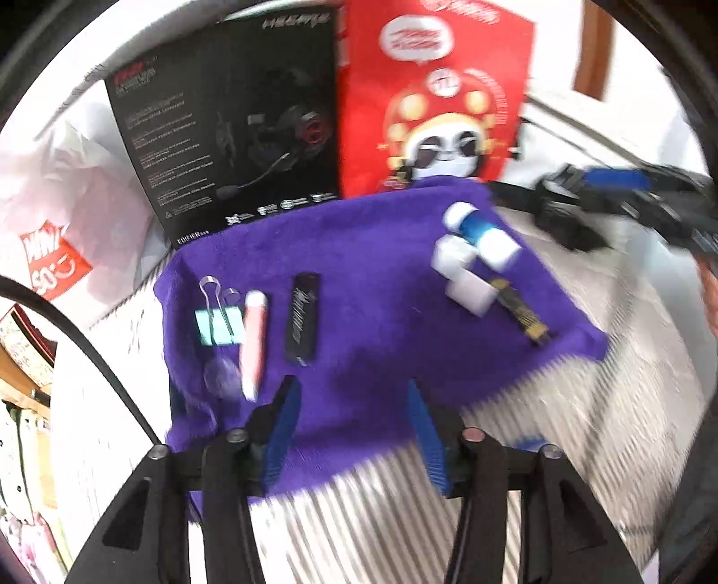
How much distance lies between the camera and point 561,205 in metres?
0.29

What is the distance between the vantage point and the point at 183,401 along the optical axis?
0.497 feet

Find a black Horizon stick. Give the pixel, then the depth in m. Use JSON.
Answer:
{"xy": [302, 318], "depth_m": 0.207}

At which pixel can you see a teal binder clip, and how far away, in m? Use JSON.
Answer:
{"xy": [218, 326], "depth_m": 0.200}

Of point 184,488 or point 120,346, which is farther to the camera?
point 120,346

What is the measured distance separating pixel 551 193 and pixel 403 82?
259 mm

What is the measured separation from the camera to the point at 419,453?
0.16 m

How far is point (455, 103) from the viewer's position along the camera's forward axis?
0.21m

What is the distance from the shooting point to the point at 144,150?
16.4 cm

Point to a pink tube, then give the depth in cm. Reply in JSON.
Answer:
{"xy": [254, 341], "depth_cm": 19.5}

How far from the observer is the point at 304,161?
0.25m

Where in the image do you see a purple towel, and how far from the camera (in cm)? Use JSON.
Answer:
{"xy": [371, 252], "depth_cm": 25.7}

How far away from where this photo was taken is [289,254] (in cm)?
25.2

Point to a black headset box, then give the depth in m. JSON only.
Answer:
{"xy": [233, 131], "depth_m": 0.194}

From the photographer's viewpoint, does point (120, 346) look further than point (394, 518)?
Yes

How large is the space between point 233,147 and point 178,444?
0.25m

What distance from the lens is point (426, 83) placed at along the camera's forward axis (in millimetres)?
193

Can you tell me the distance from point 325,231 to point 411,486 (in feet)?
0.75

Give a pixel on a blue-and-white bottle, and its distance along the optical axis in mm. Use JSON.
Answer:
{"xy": [483, 229], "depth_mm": 235}

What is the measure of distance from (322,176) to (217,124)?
0.419 ft

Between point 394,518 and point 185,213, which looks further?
point 185,213

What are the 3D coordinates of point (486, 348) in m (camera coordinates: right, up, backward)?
(0.107, -0.029, -0.202)

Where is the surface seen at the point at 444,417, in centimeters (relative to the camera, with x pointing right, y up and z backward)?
(3.1, -3.6, -8.5)
